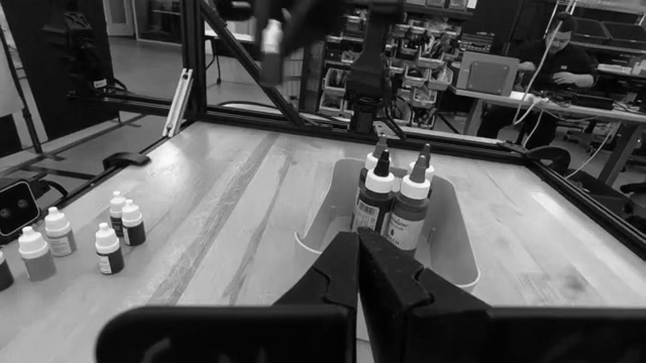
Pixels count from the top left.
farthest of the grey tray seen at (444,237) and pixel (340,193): Pixel (340,193)
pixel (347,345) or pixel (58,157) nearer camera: Pixel (347,345)
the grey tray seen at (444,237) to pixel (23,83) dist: 108.4 inches
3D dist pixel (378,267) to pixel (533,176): 27.8 inches
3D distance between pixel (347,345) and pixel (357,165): 14.2 inches
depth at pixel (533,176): 25.7 inches
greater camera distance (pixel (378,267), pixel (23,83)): Pixel (23,83)
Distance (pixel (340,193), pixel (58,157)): 98.6 inches
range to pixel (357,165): 15.5 inches
